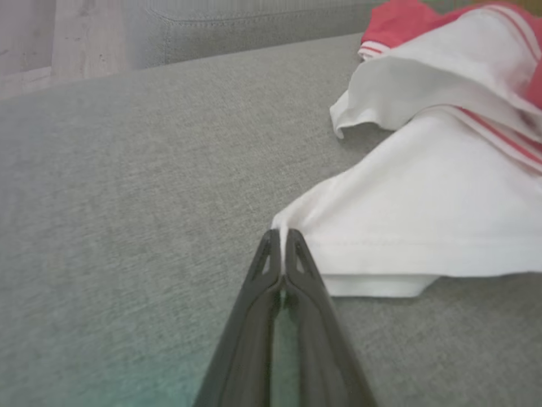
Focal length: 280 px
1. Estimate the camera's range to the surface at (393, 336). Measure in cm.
Somewhere near 10 centimeters.
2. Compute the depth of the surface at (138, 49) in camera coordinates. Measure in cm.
Estimated at 39 centimeters.
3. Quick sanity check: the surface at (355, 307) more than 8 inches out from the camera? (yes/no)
No.
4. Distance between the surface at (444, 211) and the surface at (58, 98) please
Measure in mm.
Around 236 millimeters, point to point.
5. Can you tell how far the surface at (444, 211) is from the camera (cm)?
I'd estimate 11 centimeters.
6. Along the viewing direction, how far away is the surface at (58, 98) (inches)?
The surface at (58, 98) sits about 7 inches away.
